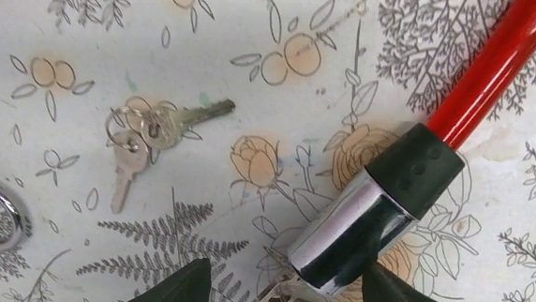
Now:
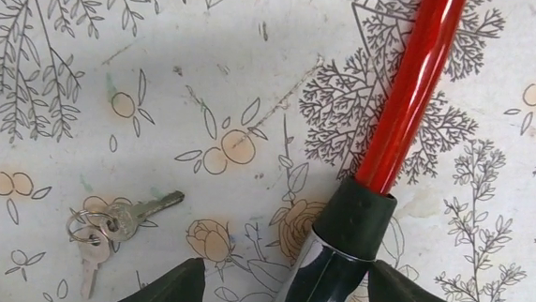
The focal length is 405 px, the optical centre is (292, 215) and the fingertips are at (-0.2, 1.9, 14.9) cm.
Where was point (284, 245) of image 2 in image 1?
[336, 175]
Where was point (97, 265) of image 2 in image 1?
[132, 176]
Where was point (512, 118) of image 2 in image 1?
out of view
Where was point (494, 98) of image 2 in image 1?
out of view
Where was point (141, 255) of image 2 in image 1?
[180, 170]
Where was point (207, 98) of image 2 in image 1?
out of view
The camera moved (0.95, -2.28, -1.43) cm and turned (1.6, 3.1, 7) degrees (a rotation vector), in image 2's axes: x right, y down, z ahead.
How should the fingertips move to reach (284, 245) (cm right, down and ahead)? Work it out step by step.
In image 1: (336, 175)
Lens distortion: small
Without the rotation = (336, 175) rotated by (-1.6, -3.1, -7) degrees = (309, 183)
Parallax in y = 183 - 245 = -62 px
Pixels from centre = 183 - 215 = -32 px
Depth = (focal length * move down - pixels from centre * move ahead) / parallax = (405 * (-2.28) - (-32) * (-1.43)) / (-62) = (-923.4 - 45.76) / (-62) = -969.16 / (-62) = 15.6 cm
Right of the camera = (x - centre x) * depth / focal length = (284 - 292) * 15.6 / 405 = -0.3 cm
Down from the camera = (y - centre y) * depth / focal length = (245 - 215) * 15.6 / 405 = 1.2 cm
Offset = (right, down, depth) - fingertips = (-0.3, 1.2, 15.6) - (-0.2, 1.9, 14.9) = (-0.1, -0.7, 0.7) cm
Is that point where the fingertips would close? maybe
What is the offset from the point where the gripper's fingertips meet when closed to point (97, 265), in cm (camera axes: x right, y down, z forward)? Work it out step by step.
In image 1: (132, 176)
Lens distortion: small
Without the rotation = (132, 176) rotated by (-1.6, -3.1, -7) degrees = (103, 208)
Parallax in y = 208 - 265 = -57 px
Pixels from centre = 208 - 215 = -7 px
Depth = (focal length * move down - pixels from centre * move ahead) / parallax = (405 * (-2.28) - (-7) * (-1.43)) / (-57) = (-923.4 - 10.01) / (-57) = -933.41 / (-57) = 16.4 cm
Right of the camera = (x - centre x) * depth / focal length = (97 - 292) * 16.4 / 405 = -7.9 cm
Down from the camera = (y - centre y) * depth / focal length = (265 - 215) * 16.4 / 405 = 2.0 cm
Offset = (right, down, depth) - fingertips = (-7.9, 2.0, 16.4) - (-0.2, 1.9, 14.9) = (-7.7, 0.1, 1.5) cm
Is that point where the fingertips would close? no
